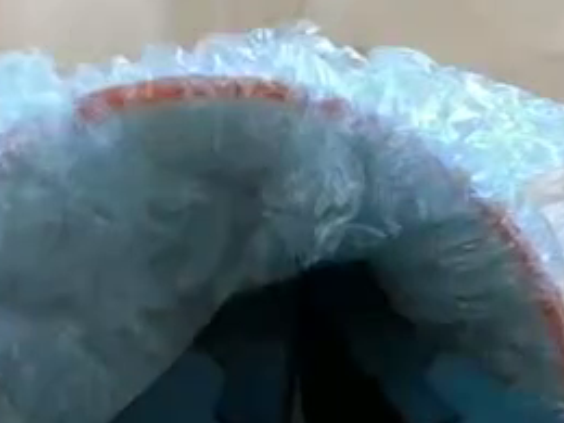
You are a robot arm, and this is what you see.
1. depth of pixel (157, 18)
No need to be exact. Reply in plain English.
I'd say 14 cm.
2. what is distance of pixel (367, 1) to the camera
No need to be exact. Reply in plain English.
It's roughly 15 cm from the lens.
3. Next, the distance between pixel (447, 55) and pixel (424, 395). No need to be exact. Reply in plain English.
They're about 11 cm apart.
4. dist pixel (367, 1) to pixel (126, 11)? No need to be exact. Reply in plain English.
roughly 5 cm
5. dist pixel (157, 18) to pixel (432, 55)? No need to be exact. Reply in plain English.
About 6 cm, straight-line.
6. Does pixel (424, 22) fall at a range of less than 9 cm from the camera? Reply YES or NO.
NO.
